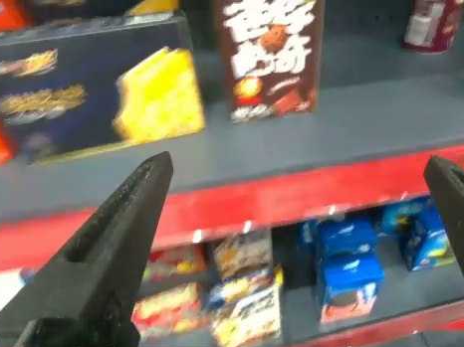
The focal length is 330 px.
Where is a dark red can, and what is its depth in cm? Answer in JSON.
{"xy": [435, 19], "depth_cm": 42.0}
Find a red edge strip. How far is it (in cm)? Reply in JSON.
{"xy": [296, 197], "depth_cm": 29.4}
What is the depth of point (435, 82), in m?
0.402
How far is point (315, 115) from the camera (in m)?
0.352
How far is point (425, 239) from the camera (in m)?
0.627
